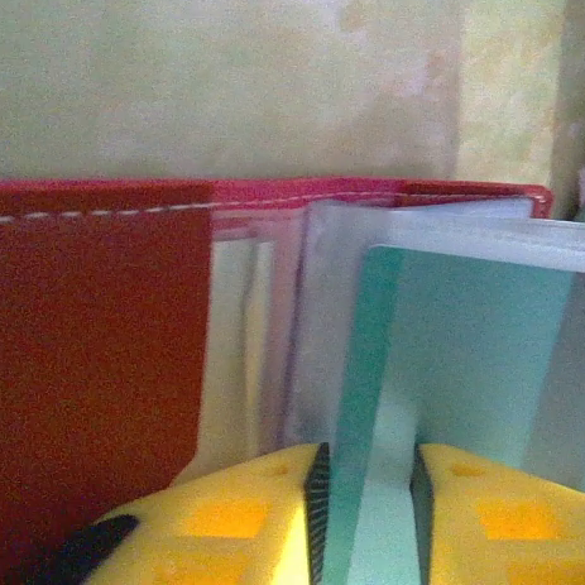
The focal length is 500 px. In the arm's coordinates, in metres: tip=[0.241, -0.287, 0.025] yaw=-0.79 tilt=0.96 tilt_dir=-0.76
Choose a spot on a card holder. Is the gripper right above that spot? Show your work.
Card holder: at (86, 356)
Where the gripper would land: (369, 436)
Error right in the picture ≈ -0.039 m
Error up in the picture ≈ 0.036 m
Picture right, in the arm's axes = (cos(yaw), sin(yaw)) = (cos(-0.79), sin(-0.79)) = (0.704, -0.710)
Picture up, in the arm's axes = (-sin(yaw), cos(yaw)) = (0.710, 0.704)
Move = error right × picture right + error up × picture up = -0.039 × (0.704, -0.710) + 0.036 × (0.710, 0.704) = (-0.002, 0.053) m
Goal = tip + move = (0.241, -0.287) + (-0.002, 0.053) = (0.239, -0.234) m
Distance to move = √((-0.002)² + 0.053²) = 0.053 m
Lined up (within 0.02 m)? 0.053 ≥ 0.02, so no
